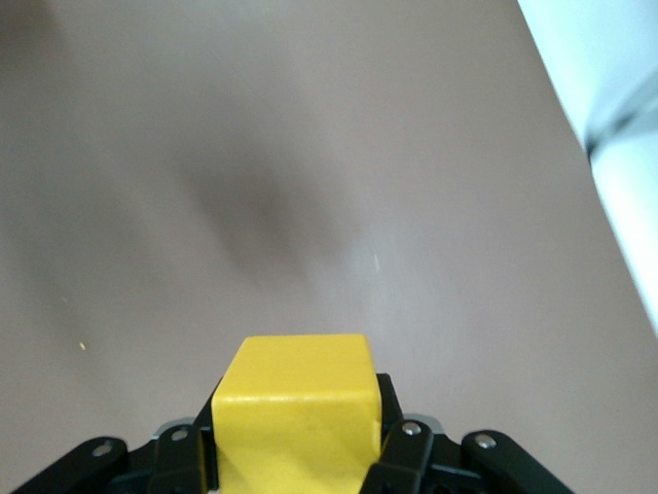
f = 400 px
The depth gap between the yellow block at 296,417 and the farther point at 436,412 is 0.251 metres.
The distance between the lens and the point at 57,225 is 0.346 metres.
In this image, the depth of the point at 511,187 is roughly 0.355 metres.
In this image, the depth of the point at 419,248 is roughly 0.358 metres.
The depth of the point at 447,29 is 0.342 metres.
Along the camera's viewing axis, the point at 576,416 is 0.372 metres out.
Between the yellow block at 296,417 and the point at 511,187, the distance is 0.310 metres.
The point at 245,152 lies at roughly 0.346 metres from the camera.
